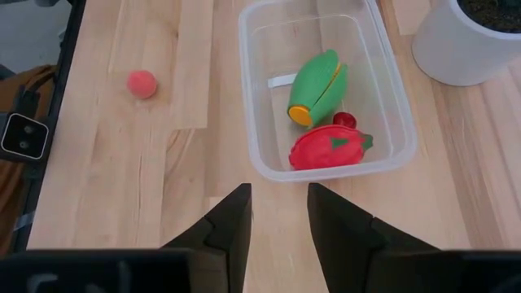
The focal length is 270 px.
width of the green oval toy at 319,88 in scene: 52 mm
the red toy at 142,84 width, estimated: 32 mm
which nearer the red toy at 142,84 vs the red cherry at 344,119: The red cherry
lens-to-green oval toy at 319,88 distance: 248 mm
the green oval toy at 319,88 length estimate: 80 mm
